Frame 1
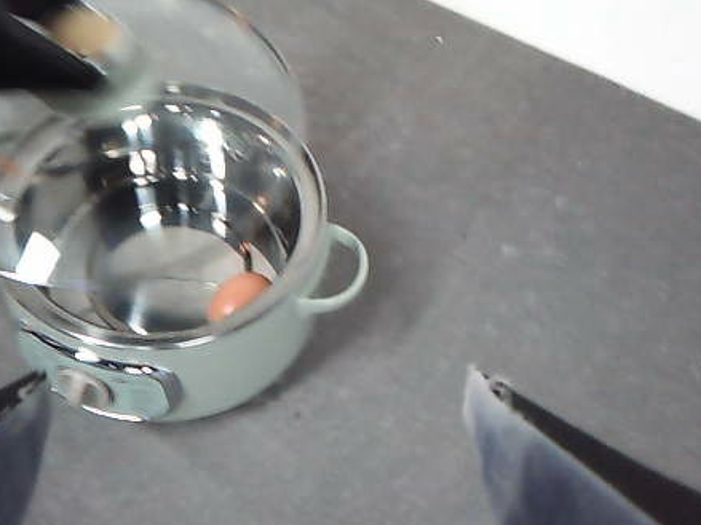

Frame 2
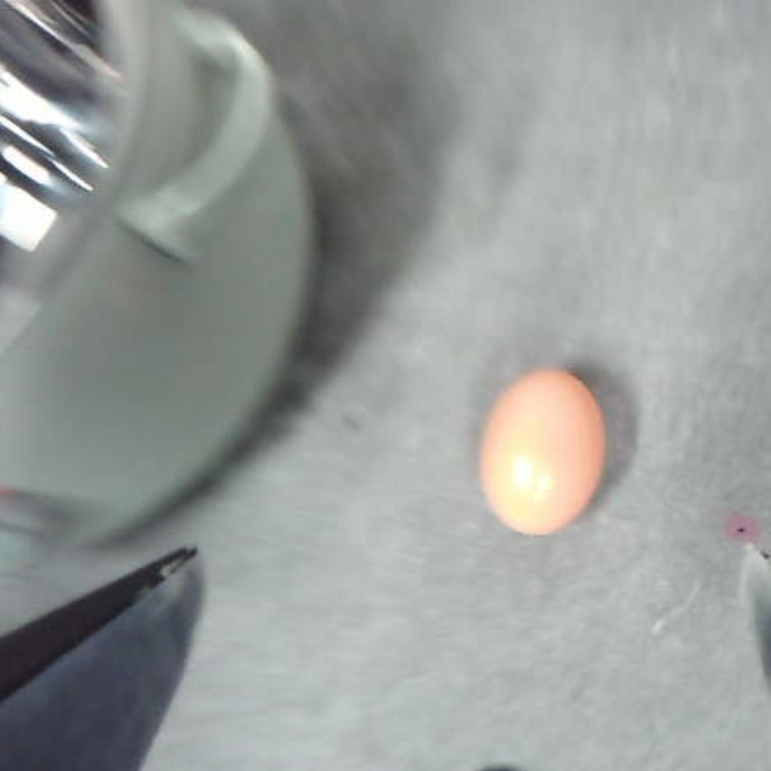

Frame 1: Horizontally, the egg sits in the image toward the left.
